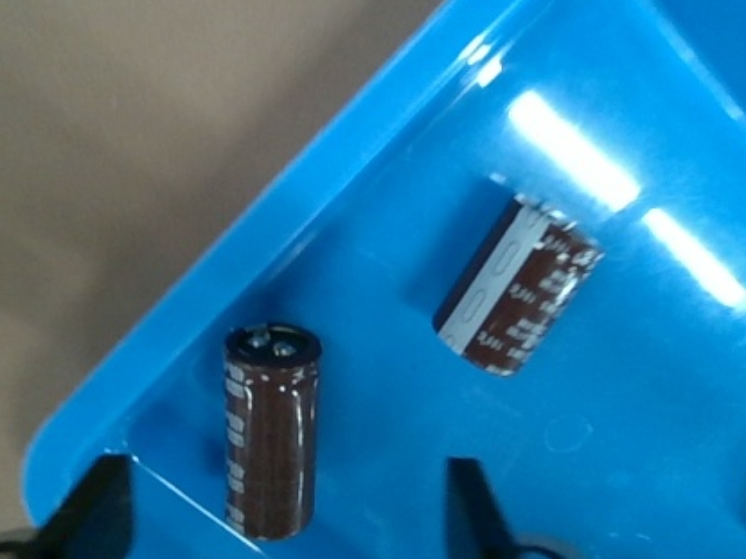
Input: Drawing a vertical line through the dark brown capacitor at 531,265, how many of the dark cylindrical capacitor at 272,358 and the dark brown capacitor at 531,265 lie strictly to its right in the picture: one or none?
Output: None.
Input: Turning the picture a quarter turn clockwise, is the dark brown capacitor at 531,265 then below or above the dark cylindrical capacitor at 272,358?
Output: Below.
